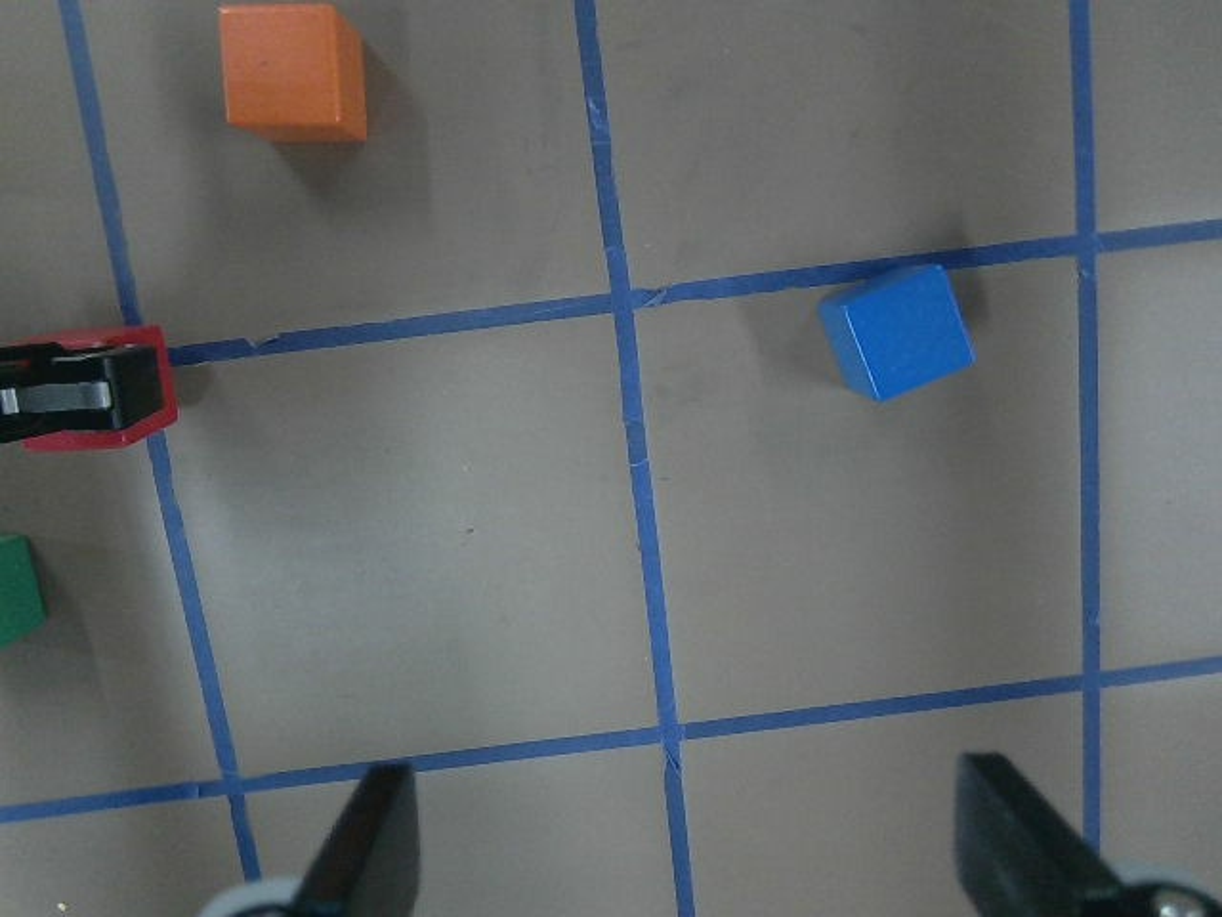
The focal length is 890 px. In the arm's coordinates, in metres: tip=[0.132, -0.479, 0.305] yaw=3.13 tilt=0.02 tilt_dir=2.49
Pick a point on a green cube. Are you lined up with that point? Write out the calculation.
Green cube: pixel (23, 612)
Going straight down, the gripper lands at: (627, 495)
Gap right in the picture ≈ -0.311 m
Gap up in the picture ≈ -0.050 m
Picture right, in the arm's axes = (cos(yaw), sin(yaw)) = (cos(3.13), sin(3.13)) = (-1.000, 0.012)
Picture up, in the arm's axes = (-sin(yaw), cos(yaw)) = (-0.012, -1.000)
Move = gap right × picture right + gap up × picture up = -0.311 × (-1.000, 0.012) + (-0.050) × (-0.012, -1.000) = (0.312, 0.046) m
New position = tip + move = (0.132, -0.479) + (0.312, 0.046) = (0.444, -0.433) m
Length of the move = √(0.312² + 0.046²) = 0.315 m
Lined up (within 0.02 m)? 0.315 ≥ 0.02, so no
